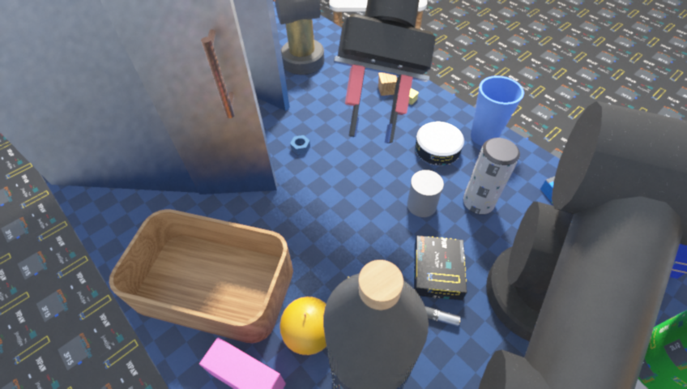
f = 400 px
the battery @ (442, 317) distance from lens (mm)	559
range to the bin @ (205, 275) (mm)	614
spatial distance the bin @ (205, 275) to the can @ (439, 143) (mm)	452
which farther the point at (222, 185) or the block @ (386, 83)	block @ (386, 83)
